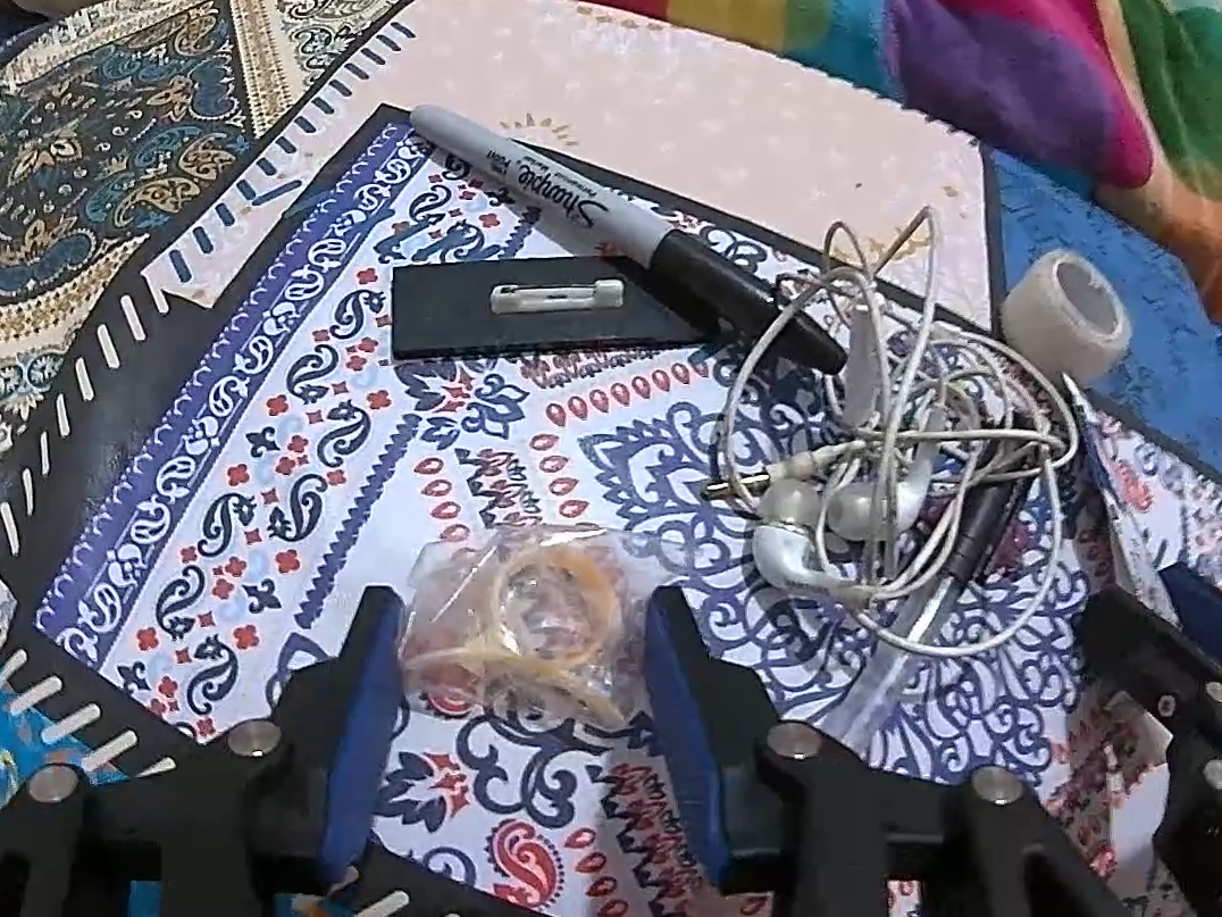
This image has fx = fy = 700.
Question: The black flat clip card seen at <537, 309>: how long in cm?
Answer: 6.8

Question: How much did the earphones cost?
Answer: The photo can't tell me what the earphones cost.

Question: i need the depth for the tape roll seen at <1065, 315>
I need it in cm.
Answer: 14.4

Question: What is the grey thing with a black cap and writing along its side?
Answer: It's a Sharpie permanent marker.

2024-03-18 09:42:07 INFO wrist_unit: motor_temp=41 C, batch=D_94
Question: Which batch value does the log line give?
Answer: D_94

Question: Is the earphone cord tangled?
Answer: Yes, it's tangled.

